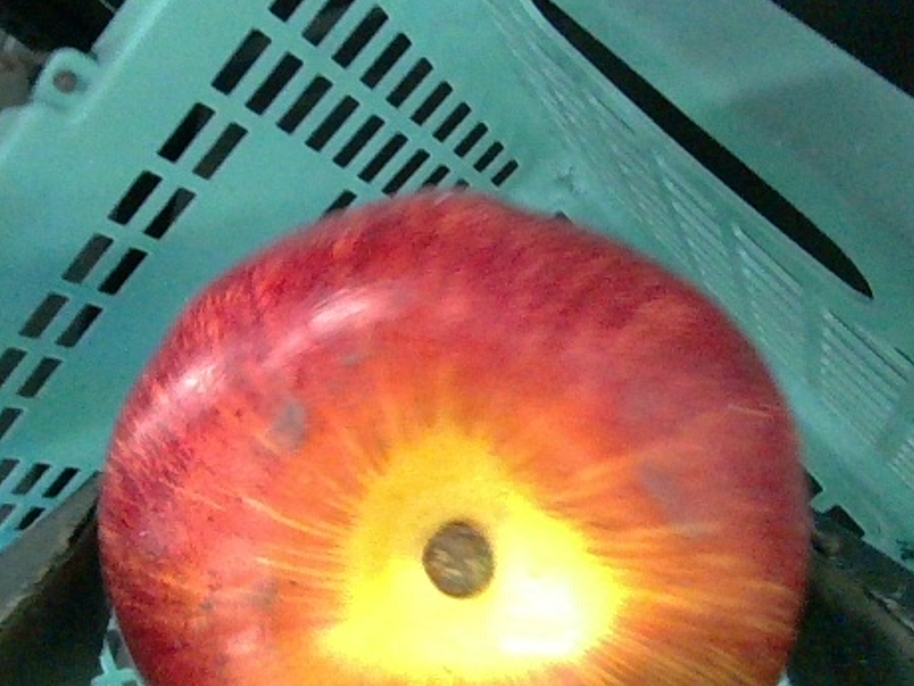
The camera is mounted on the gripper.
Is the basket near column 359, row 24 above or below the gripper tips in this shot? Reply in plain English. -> In the shot, the basket near column 359, row 24 is above the gripper tips.
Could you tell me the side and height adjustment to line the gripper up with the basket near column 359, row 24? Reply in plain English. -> For the TCP to aim directly at the basket, the required in-plane correction is 1 cm left and 2 cm up.
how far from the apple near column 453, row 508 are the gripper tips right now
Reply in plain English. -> From the fingertips, the distance to the apple near column 453, row 508 comes to 3 cm.
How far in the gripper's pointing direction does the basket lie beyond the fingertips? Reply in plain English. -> The gripper's remaining advance to be level with the basket is 22 cm.
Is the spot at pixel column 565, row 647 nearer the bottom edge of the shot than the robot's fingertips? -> Yes.
